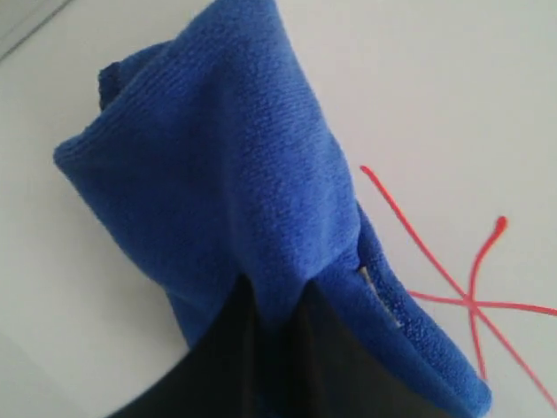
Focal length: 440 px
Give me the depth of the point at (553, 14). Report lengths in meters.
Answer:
approximately 0.176 meters
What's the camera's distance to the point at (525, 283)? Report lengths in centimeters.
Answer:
approximately 16.9 centimeters
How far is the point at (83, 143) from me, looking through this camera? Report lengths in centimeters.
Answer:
approximately 11.7 centimeters
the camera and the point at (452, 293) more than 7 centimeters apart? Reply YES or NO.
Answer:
YES
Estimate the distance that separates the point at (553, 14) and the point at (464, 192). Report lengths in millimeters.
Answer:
approximately 83 millimeters
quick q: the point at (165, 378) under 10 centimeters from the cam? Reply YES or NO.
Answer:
YES
